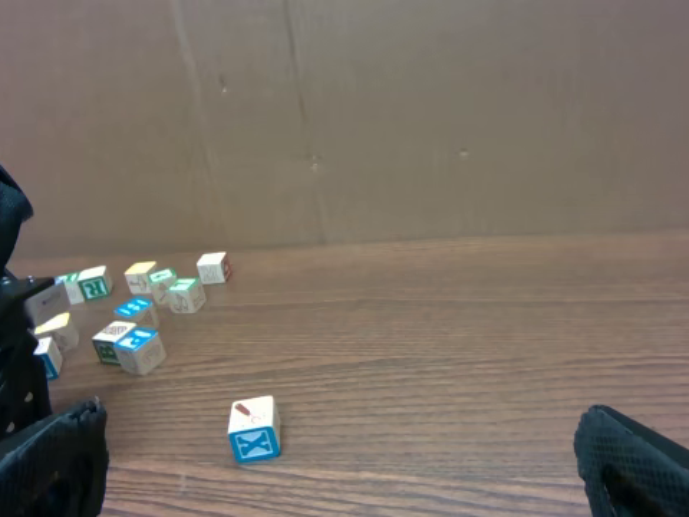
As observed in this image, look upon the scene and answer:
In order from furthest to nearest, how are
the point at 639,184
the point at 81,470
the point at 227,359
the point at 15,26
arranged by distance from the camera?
the point at 15,26 > the point at 639,184 > the point at 227,359 > the point at 81,470

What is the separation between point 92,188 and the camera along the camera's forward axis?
0.703 meters

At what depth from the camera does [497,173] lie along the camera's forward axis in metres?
0.573

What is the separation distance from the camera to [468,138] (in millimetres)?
562

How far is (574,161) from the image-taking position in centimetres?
55.0

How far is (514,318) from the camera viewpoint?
1.432 feet

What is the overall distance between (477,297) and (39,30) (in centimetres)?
64.8

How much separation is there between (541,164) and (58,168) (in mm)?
684

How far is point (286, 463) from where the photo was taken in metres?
0.321

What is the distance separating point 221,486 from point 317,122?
426 millimetres

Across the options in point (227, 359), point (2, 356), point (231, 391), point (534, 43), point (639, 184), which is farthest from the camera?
point (639, 184)

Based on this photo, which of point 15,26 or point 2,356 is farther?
point 15,26

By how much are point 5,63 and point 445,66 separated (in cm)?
59.8

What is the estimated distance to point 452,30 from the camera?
515mm

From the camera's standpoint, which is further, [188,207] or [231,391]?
[188,207]

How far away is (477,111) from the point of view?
1.794 feet

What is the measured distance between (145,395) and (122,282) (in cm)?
27.2

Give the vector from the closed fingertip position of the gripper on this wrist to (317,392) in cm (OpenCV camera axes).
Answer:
(-2.3, 7.5, 28.7)

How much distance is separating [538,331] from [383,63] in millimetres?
345

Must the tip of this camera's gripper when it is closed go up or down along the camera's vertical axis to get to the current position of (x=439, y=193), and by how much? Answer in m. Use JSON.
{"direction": "up", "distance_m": 0.119}

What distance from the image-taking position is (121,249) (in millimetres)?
741

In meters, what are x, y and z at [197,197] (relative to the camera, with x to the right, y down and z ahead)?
(-0.209, -0.087, 0.667)

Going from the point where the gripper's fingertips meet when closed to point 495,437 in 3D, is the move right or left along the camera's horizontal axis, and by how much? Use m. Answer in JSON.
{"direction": "right", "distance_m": 0.102}

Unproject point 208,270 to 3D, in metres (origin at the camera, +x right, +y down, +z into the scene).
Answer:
(-0.167, 0.015, 0.579)

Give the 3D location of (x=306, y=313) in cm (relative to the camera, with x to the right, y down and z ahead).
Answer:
(-4.0, 5.8, 49.5)

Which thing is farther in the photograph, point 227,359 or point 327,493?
point 227,359

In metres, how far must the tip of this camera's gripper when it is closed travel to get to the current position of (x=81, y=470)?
0.050
